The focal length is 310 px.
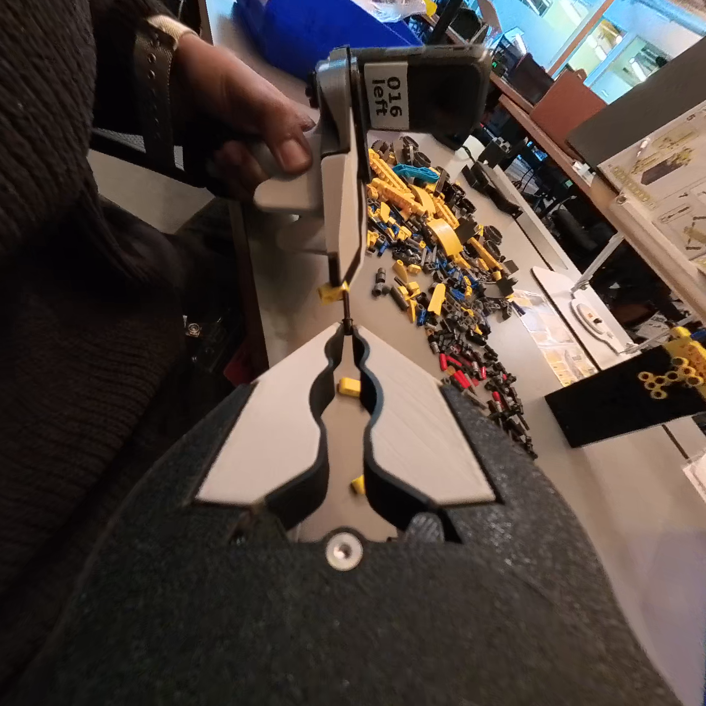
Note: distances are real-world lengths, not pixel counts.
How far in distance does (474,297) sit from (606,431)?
183mm

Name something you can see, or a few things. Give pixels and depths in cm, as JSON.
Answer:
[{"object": "thin black axle", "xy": [347, 310], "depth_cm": 15.9}, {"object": "yellow connector", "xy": [330, 293], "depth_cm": 15.9}, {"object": "black stand", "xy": [640, 407], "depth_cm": 26.0}]

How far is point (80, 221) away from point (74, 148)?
43 millimetres

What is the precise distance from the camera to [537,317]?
1.440 feet

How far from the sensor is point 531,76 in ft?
8.447

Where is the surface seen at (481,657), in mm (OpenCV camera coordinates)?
(17, 41, 40)

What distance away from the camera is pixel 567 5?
477.9cm

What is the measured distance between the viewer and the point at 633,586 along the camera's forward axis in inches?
9.57

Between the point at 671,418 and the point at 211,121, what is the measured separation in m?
0.403

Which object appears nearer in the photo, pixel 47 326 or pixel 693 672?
pixel 47 326

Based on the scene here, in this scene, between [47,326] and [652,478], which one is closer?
[47,326]

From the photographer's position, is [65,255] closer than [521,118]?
Yes

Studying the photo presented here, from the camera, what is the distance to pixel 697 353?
23.6 centimetres

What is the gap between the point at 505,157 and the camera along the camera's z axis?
75.2cm

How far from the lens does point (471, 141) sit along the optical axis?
85.5 cm

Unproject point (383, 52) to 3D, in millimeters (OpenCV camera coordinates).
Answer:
(21, -198, 207)

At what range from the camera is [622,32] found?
15.864ft

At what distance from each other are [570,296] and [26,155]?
0.680m
